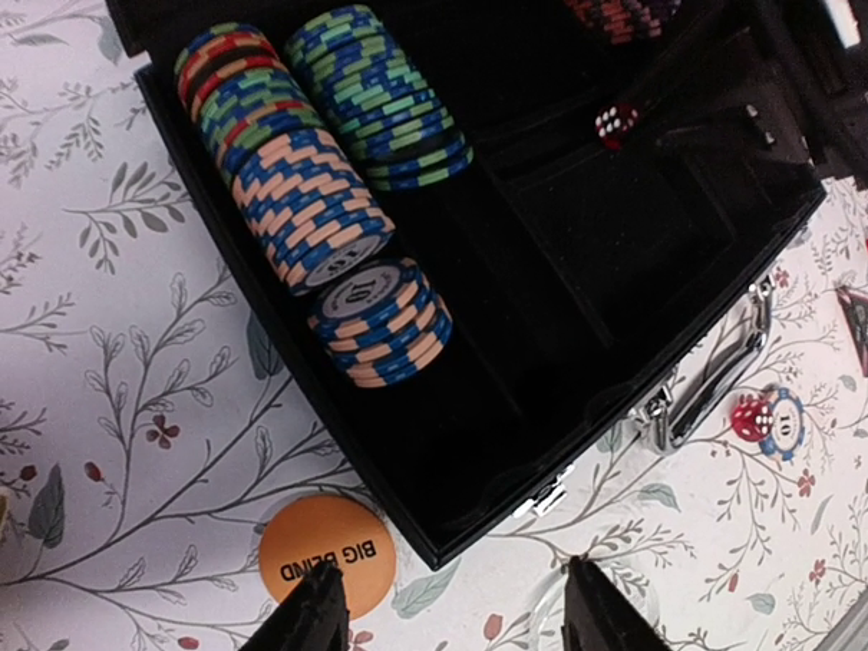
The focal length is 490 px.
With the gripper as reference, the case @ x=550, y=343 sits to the right.
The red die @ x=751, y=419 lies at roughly 20.4 cm from the camera.
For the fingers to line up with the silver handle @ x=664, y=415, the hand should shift 8.1 cm to the right.
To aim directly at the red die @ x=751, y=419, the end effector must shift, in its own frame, down.
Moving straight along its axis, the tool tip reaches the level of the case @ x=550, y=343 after 9.6 cm.
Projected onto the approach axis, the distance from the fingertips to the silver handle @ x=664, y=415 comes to 8.4 cm.
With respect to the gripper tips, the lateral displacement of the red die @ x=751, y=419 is 14.2 cm to the right.
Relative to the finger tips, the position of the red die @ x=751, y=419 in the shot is higher.
